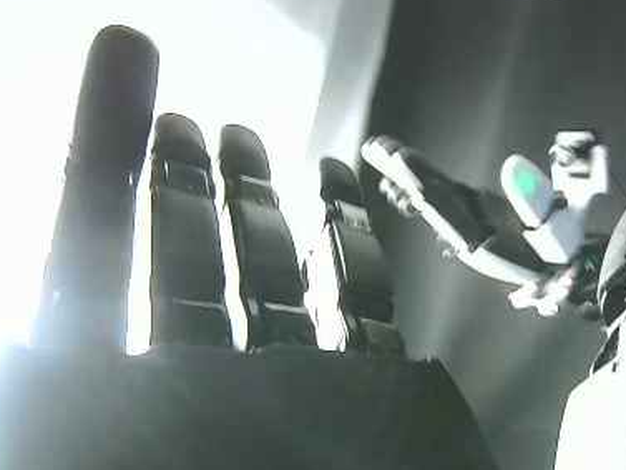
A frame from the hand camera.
distance from camera to the point at (35,132), in inches? No need to be exact. 18 in
distance from camera to the point at (572,349), in inches? No need to be exact. 32 in
distance from camera to the point at (309,20), in inches? No need to be exact. 27 in
distance from camera to the point at (70,30), in inches? No need to be exact. 18 in
distance from camera to the point at (342,70), in inches? No need to be exact. 31 in
distance from camera to the point at (347,37), in inches? No need to be exact. 30 in
Straight-line distance, the point at (70,30) to the point at (540,430), in inches? No need to be exact. 32 in
What is the distance between the camera and the point at (540,430), in inches? No need to be exact. 32 in
